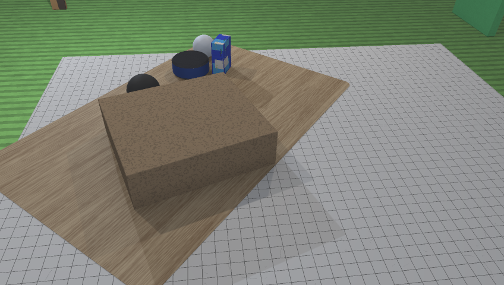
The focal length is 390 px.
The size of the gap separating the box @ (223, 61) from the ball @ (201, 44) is 0.029 m.
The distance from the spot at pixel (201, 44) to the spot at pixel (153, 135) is 0.393 m.
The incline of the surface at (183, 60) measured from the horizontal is 0 deg.
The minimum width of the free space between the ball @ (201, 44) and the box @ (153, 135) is 0.183 m.
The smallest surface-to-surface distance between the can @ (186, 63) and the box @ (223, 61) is 0.009 m.
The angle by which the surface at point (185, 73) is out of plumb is 0 deg.
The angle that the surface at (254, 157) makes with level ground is 90 deg.
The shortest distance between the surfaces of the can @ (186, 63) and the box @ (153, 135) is 0.107 m.
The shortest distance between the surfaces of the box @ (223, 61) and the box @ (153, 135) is 0.106 m.
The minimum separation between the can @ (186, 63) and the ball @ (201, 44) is 0.010 m.
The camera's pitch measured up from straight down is 51 deg.
